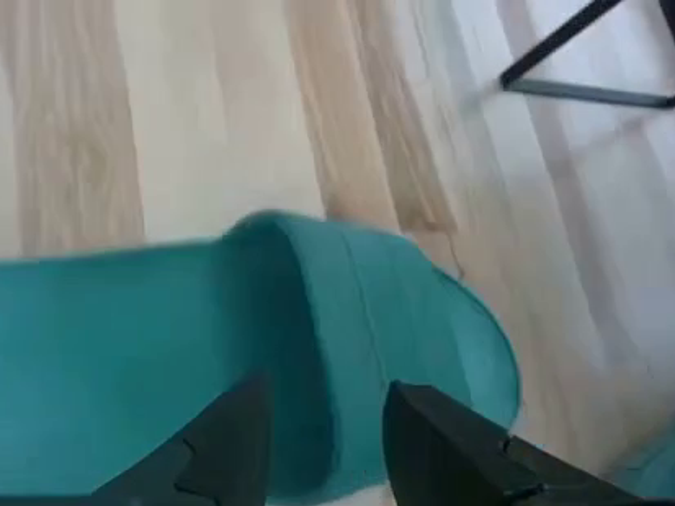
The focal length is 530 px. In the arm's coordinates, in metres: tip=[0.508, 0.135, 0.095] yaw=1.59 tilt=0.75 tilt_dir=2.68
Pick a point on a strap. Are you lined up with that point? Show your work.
Strap: pixel (314, 310)
Going straight down, the gripper lands at: (189, 416)
Gap right in the picture ≈ 0.020 m
Gap up in the picture ≈ 0.029 m
Picture right, in the arm's axes = (cos(yaw), sin(yaw)) = (cos(1.59), sin(1.59)) = (-0.019, 1.000)
Picture up, in the arm's axes = (-sin(yaw), cos(yaw)) = (-1.000, -0.019)
Move = gap right * picture right + gap up * picture up = 0.020 * (-0.019, 1.000) + 0.029 * (-1.000, -0.019) = (-0.029, 0.019) m
New position = tip + move = (0.508, 0.135) + (-0.029, 0.019) = (0.479, 0.154) m
Length of the move = sqrt((-0.029)^2 + 0.019^2) = 0.035 m
Lined up (within 0.02 m)? 0.035 >= 0.02, so no
